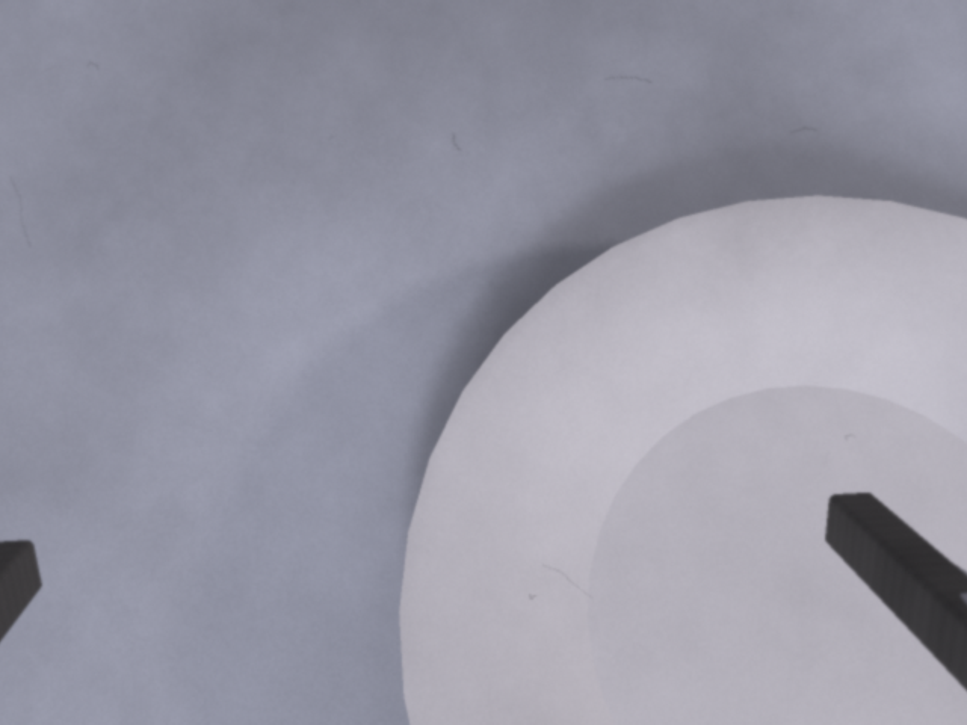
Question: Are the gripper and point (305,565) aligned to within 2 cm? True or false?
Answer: false

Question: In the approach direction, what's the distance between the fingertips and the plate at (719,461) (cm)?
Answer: 6.3 cm

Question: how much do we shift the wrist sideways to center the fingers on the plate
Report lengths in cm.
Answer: right: 6.4 cm

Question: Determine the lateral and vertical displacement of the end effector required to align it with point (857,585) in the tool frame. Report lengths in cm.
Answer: right: 8.9 cm, down: 3.8 cm

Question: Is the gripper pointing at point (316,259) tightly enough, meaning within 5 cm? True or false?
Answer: true

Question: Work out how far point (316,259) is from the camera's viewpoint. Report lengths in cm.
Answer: 20.7 cm

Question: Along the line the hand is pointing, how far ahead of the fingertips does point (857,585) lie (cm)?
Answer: 4.8 cm

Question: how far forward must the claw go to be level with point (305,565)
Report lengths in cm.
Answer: 6.1 cm

